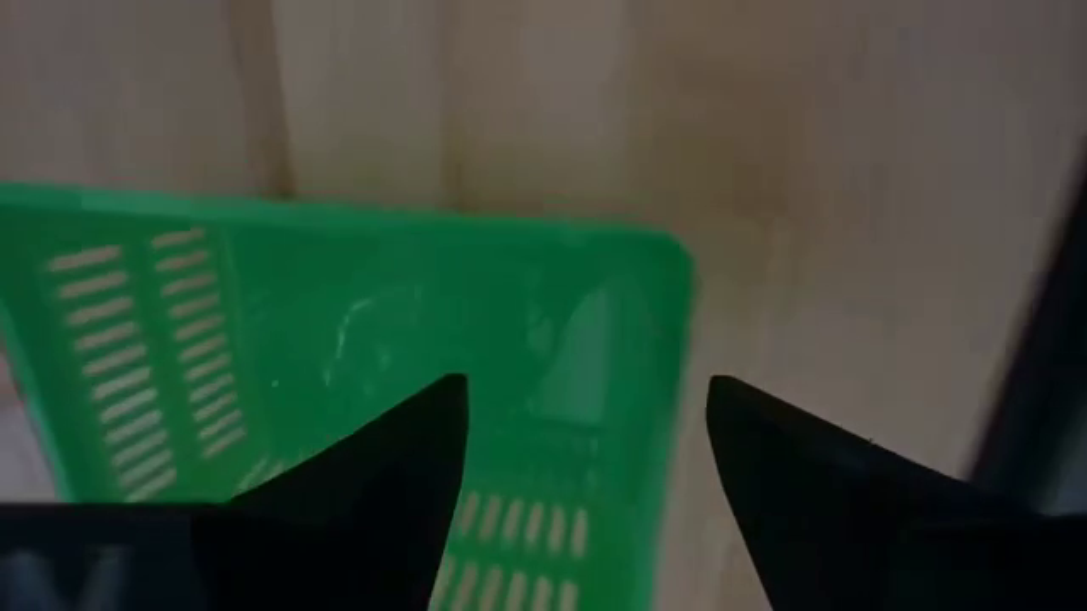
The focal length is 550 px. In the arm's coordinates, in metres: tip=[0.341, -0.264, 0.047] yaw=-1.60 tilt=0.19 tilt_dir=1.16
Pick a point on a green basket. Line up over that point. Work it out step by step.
Green basket: at (225, 323)
Going straight down, the gripper lands at: (614, 326)
Gap right in the image ≈ -0.122 m
Gap up in the image ≈ -0.003 m
Image right, in the arm's axes = (cos(yaw), sin(yaw)) = (cos(-1.60), sin(-1.60)) = (-0.029, -1.000)
Image up, in the arm's axes = (-sin(yaw), cos(yaw)) = (1.000, -0.029)
Move = gap right × image right + gap up × image up = -0.122 × (-0.029, -1.000) + (-0.003) × (1.000, -0.029) = (0.001, 0.122) m
New position = tip + move = (0.341, -0.264) + (0.001, 0.122) = (0.342, -0.142) m
Distance to move = √(0.001² + 0.122²) = 0.122 m
Lined up already (within 0.02 m)? 0.122 ≥ 0.02, so no
